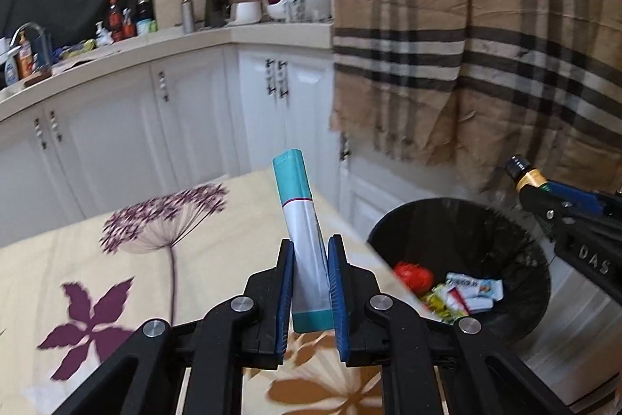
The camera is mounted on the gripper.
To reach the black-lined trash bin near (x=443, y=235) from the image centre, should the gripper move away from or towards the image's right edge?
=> towards
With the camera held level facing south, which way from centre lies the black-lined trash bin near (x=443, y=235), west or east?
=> west
